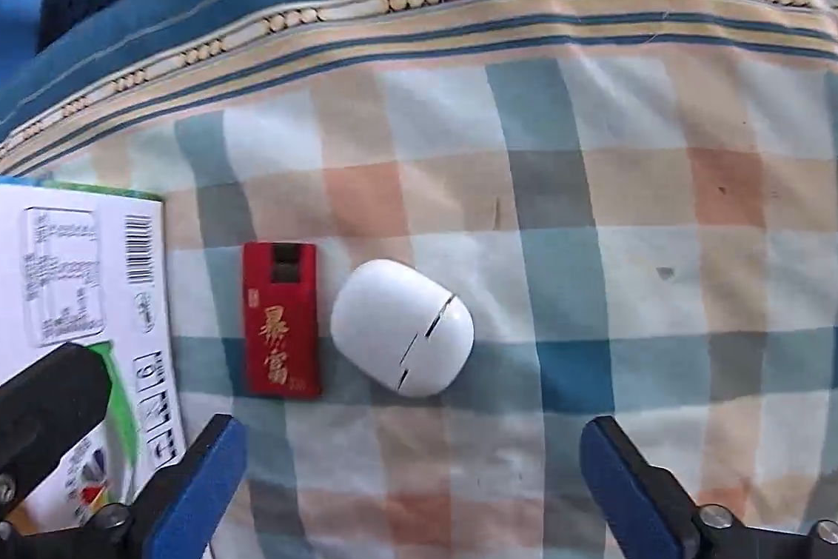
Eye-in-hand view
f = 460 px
In a vertically flipped version of this photo, is the checked cloth near [638, 274] on the left or right?
[A] right [B] left
=> A
In which direction, right or left, would the checked cloth near [638, 274] travel across the frame if it were brought toward the middle?
[A] right [B] left
=> B
